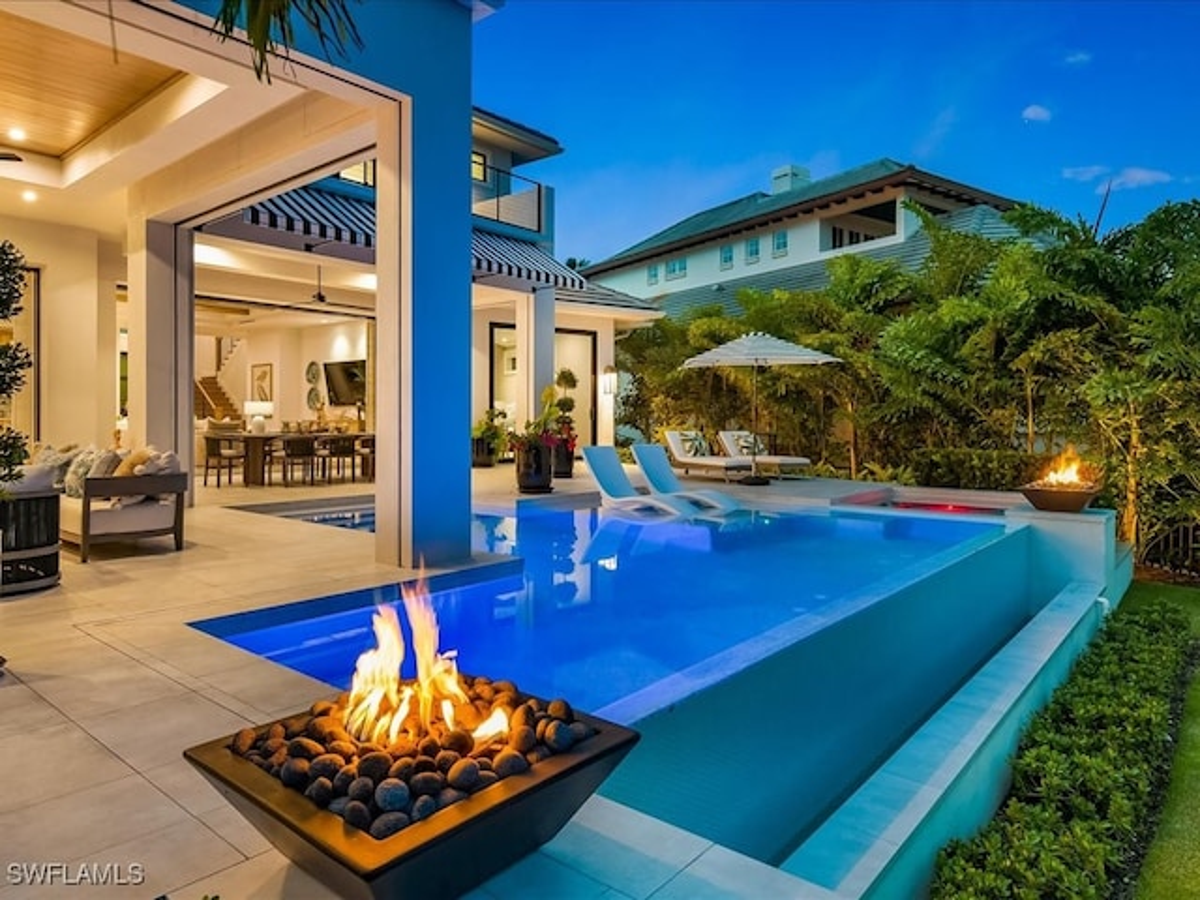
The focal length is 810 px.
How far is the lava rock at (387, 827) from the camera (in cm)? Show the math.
Opposite edges: (370, 831), (408, 816)
True size ≈ 10.3 cm
Size in pixels = sqrt((408 - 370)^2 + (831 - 816)^2) = 41 px
Depth = focal length * true size / size in pixels = 810 * 10.3 / 41 = 203.5 cm
